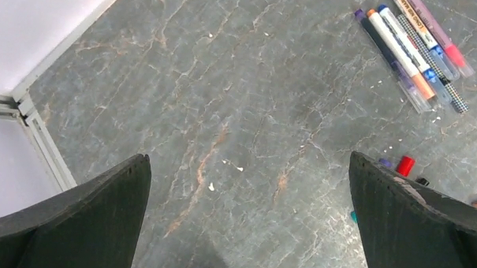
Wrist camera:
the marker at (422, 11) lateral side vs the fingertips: right
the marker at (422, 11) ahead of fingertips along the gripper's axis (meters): 0.257
